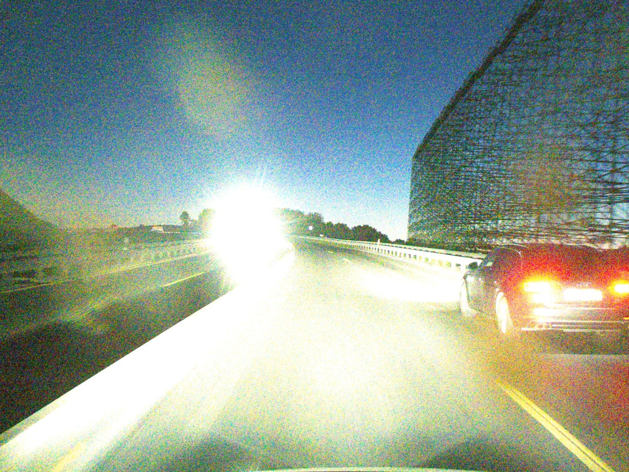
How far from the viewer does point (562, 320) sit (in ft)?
25.9

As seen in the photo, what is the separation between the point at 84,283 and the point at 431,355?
1410 centimetres

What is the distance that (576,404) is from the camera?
576 centimetres

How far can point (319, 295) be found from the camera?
16.1 meters

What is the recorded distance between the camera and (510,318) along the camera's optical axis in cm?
947

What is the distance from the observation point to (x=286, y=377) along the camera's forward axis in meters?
6.93

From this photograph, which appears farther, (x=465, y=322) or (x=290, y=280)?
(x=290, y=280)

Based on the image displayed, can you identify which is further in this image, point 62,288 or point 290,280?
point 290,280

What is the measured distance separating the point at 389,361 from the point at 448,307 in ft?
21.0

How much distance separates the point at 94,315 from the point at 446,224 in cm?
5844

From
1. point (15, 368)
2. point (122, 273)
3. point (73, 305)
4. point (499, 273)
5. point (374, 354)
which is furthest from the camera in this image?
point (122, 273)

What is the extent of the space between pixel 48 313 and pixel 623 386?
10.2 m

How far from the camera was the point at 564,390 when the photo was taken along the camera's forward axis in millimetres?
6549

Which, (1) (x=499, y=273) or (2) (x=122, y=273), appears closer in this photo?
(1) (x=499, y=273)

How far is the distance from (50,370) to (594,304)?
6.48 m

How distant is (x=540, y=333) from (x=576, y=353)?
1.85 feet

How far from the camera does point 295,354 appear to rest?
8.30 meters

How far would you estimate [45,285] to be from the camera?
731 inches

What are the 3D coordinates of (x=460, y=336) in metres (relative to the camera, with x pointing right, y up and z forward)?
(2.24, -1.47, 9.64)

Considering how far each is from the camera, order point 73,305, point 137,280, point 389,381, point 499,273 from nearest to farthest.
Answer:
point 389,381
point 499,273
point 73,305
point 137,280

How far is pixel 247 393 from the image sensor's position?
6.35 m

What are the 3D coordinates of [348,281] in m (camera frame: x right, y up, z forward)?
(1.13, -1.42, 20.85)

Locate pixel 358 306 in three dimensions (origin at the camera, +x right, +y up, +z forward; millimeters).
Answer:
(961, -1454, 13677)
